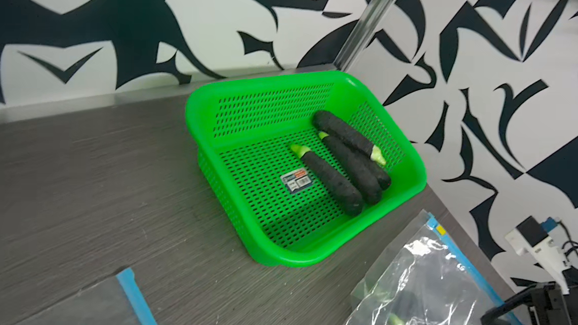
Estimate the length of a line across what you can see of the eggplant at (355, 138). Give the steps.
Real span ≈ 14.4 cm
Edges: (313, 114), (381, 154)
Span in pixels = sqrt((381 - 313)^2 + (154 - 114)^2) = 79 px
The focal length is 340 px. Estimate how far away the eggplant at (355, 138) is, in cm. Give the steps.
Distance from the camera = focal length * real span / span in pixels = 340 * 14.4 / 79 = 62.0 cm
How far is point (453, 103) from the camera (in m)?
0.750
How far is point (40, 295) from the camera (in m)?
0.323
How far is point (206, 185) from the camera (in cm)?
48.0
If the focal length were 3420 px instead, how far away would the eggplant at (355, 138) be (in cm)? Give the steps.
Distance from the camera = focal length * real span / span in pixels = 3420 * 14.4 / 79 = 623.4 cm
